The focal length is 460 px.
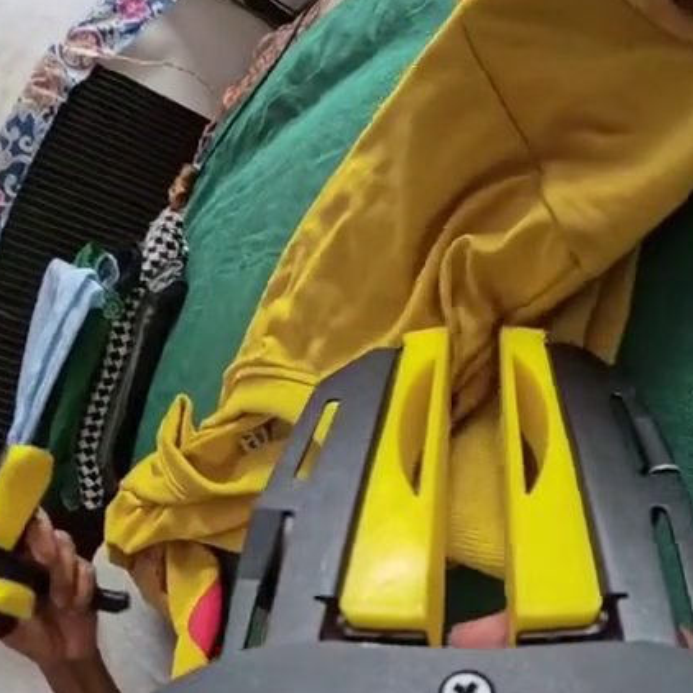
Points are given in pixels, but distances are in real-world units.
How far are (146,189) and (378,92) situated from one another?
57.92 inches

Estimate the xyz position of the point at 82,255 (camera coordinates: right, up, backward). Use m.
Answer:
(-0.856, 0.277, -1.394)

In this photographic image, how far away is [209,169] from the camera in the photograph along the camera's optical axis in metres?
1.375

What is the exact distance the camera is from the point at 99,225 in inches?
66.04

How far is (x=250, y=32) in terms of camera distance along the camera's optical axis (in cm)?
199.6

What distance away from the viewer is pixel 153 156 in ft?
5.753

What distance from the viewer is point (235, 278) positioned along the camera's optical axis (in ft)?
2.741

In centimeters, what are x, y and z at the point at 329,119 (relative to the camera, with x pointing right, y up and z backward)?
(-4.3, 36.0, -70.3)

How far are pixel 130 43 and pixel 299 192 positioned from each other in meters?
1.674

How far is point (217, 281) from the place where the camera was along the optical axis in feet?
3.057

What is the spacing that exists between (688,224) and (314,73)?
82.8 cm

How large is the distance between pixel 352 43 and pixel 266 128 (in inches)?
13.92

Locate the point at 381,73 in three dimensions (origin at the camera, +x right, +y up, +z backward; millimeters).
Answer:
(30, 389, -603)

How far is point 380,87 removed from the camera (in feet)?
1.920

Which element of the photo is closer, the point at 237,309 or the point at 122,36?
the point at 237,309

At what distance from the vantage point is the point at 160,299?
3.754 feet

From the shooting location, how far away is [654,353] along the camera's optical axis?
19.7 centimetres

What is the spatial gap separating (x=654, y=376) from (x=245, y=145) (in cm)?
115.9

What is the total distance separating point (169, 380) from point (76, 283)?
332mm

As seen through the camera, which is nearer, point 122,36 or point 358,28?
point 358,28
